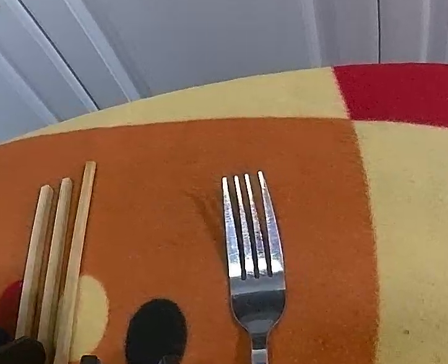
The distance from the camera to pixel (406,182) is 16.4 centimetres.
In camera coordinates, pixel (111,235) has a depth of 17.9 centimetres.
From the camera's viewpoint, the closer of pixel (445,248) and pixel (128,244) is pixel (445,248).
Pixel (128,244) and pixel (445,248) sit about 14.5 centimetres from each other.
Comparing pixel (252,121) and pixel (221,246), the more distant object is pixel (252,121).
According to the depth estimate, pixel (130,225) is 18.1 centimetres from the camera.
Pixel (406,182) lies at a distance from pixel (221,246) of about 9.2 centimetres.
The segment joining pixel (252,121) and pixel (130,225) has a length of 8.4 centimetres.
